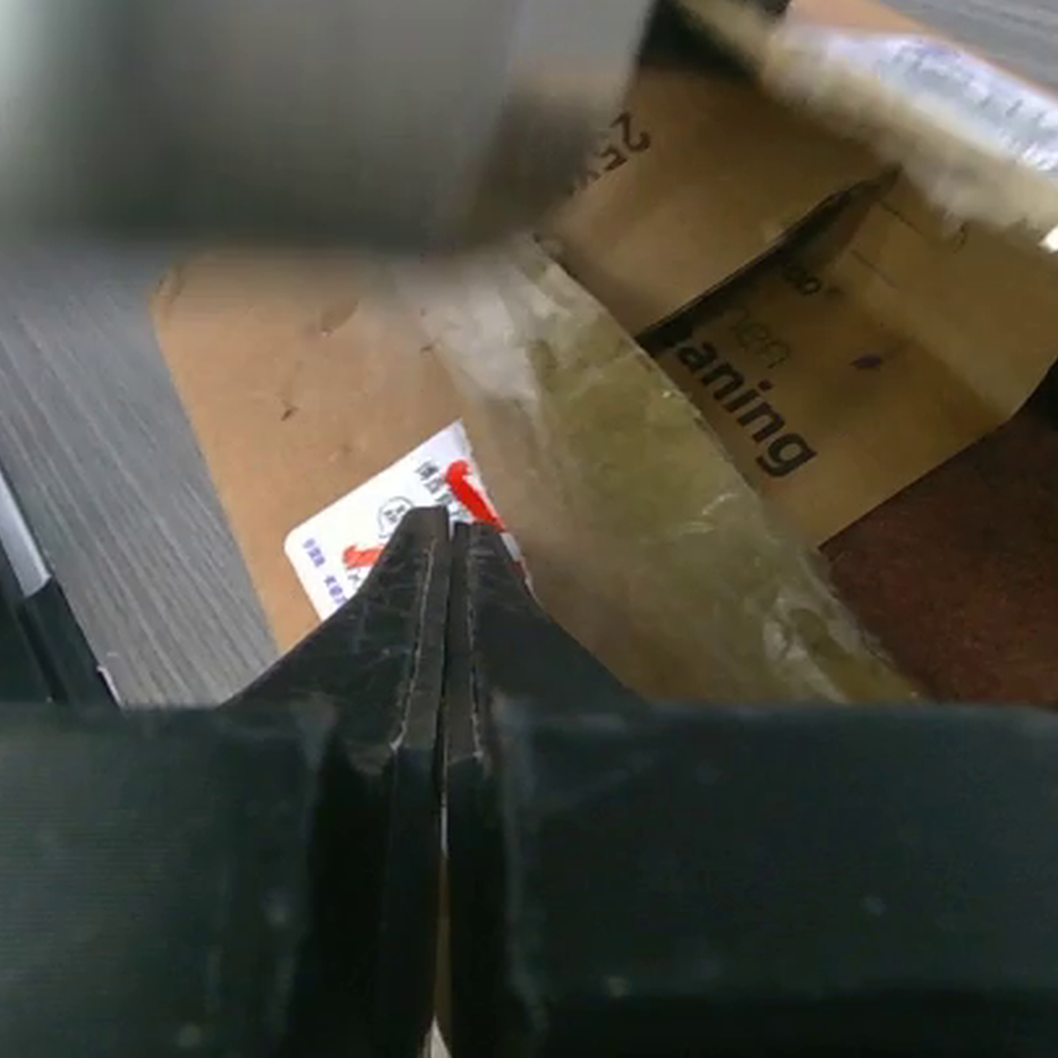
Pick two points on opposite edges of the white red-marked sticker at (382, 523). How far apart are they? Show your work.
Physical size ≈ 3.4 cm
Edges: (296, 568), (478, 475)
Size in pixels = √((478 - 296)² + (568 - 475)²) = 204 px
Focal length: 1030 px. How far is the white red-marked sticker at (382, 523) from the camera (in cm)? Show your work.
Distance = focal length · physical size / size in pixels = 1030 · 3.4 / 204 = 17.2 cm
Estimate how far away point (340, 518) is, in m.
0.173
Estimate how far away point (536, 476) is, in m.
0.161
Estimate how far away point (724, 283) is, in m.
0.189
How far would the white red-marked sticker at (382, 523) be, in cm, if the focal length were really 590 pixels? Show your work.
Distance = focal length · physical size / size in pixels = 590 · 3.4 / 204 = 9.8 cm
